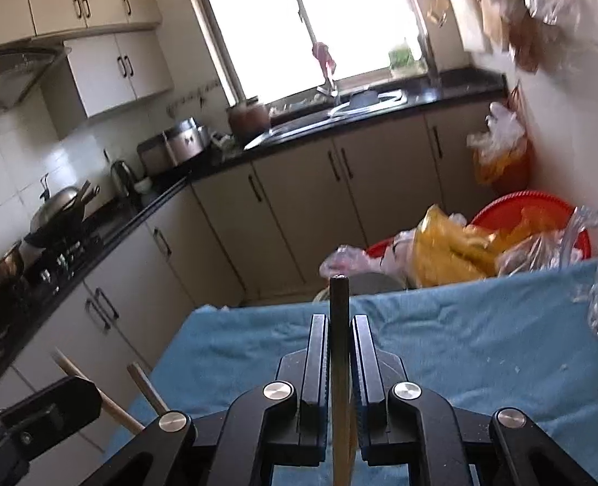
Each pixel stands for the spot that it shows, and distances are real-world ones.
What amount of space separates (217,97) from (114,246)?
1160 mm

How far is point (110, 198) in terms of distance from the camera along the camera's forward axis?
1679 mm

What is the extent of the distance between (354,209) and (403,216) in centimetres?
21.1

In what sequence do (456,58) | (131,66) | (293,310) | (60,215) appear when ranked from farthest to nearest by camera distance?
(131,66)
(456,58)
(60,215)
(293,310)

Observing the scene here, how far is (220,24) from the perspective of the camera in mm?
1698

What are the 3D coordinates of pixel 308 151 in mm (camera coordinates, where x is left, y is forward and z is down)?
(-34, 1320, -367)

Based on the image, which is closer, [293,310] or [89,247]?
[293,310]

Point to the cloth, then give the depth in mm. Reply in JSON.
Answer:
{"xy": [477, 352], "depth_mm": 306}

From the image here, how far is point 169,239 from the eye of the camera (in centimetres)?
138.1

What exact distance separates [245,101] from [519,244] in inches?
57.68

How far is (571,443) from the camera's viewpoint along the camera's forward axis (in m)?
0.174

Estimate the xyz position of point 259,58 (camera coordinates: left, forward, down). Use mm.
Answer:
(257, 1777, -1085)

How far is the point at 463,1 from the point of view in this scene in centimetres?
97.4

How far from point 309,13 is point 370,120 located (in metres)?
0.914

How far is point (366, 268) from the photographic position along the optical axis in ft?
2.649

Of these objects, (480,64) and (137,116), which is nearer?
(480,64)

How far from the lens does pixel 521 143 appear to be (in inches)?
33.63

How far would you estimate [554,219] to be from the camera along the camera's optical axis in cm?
59.2
